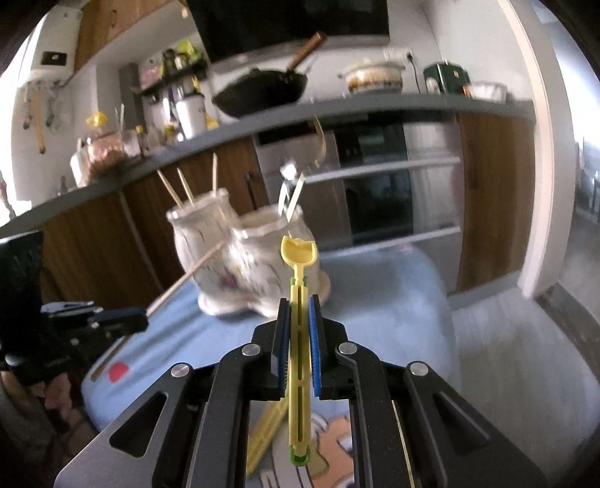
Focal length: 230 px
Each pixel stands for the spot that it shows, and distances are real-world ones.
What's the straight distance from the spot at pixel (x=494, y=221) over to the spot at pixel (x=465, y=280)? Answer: ~25.2 centimeters
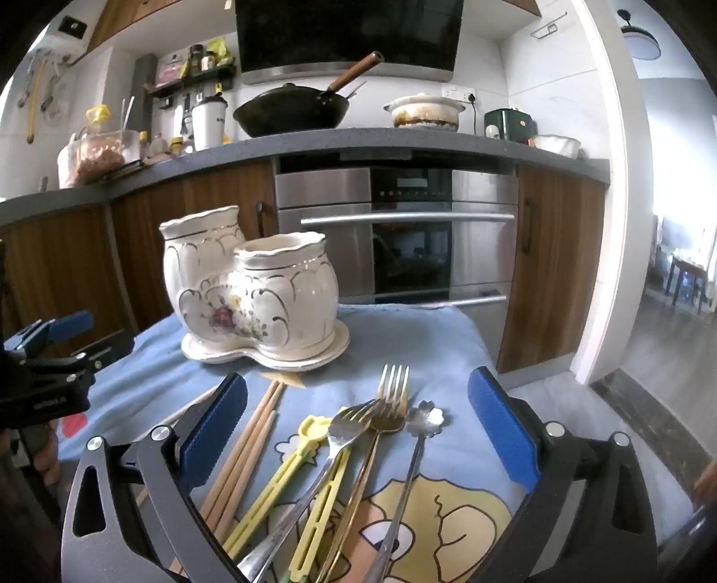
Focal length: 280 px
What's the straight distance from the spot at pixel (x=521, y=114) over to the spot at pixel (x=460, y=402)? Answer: ~122.8 centimeters
